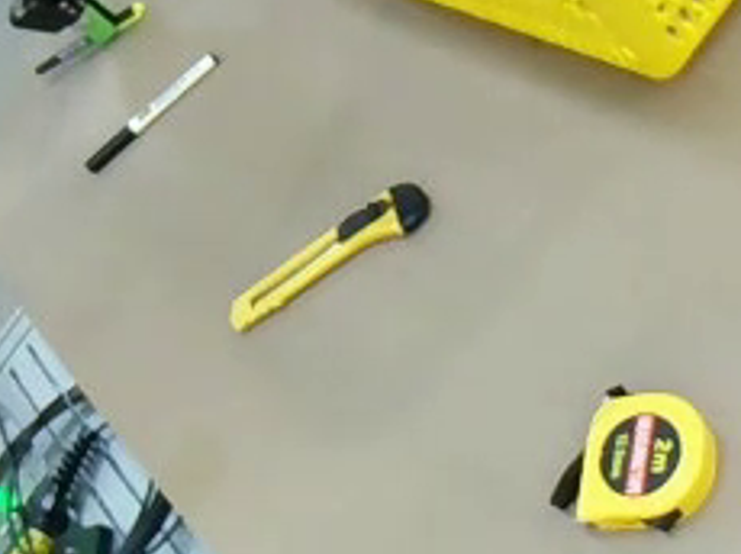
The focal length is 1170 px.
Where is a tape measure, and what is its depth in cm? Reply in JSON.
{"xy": [649, 465], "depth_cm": 49.7}
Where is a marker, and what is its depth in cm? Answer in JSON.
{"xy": [204, 66], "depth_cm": 87.0}
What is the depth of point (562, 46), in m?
0.677
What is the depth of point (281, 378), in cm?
67.3
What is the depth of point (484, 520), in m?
0.556
